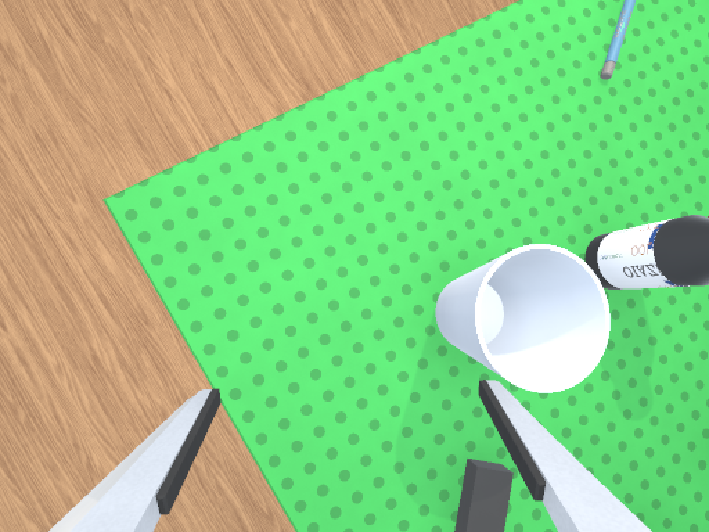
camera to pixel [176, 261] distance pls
11.8in
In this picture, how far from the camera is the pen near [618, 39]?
14.7in
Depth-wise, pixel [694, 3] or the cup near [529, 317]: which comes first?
The cup near [529, 317]
